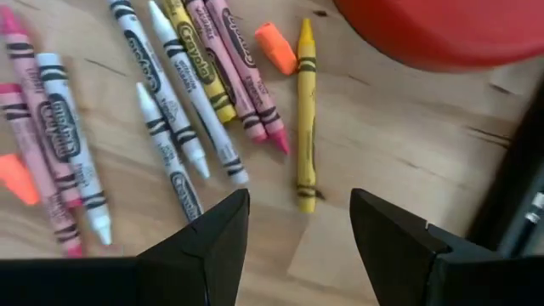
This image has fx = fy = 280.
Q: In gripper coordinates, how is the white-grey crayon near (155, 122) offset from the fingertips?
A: Move the gripper 2.6 in to the left, 0.9 in up and 1.1 in forward.
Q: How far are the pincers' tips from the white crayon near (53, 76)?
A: roughly 4.9 in
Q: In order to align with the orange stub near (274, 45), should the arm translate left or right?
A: The orange stub near (274, 45)? left.
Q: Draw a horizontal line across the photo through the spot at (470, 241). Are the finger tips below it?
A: No.
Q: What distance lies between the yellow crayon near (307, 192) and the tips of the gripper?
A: The gap is 1.2 in.
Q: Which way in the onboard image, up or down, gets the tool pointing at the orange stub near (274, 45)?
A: The gripper should go up.
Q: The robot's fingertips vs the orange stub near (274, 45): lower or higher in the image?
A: The robot's fingertips are lower in the image.
